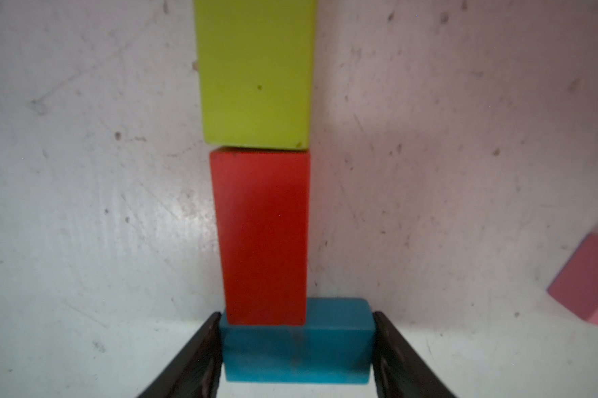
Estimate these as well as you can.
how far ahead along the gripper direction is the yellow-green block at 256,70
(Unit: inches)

The forward distance from the fingertips along the gripper's axis to the yellow-green block at 256,70 is 0.2 in.

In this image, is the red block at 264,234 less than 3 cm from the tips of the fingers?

no

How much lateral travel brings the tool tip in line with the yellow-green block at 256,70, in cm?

To be in line with the yellow-green block at 256,70, the fingertips should slide 1.3 cm left.

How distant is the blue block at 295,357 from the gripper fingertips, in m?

The blue block at 295,357 sits 0.011 m from the gripper's fingertips.

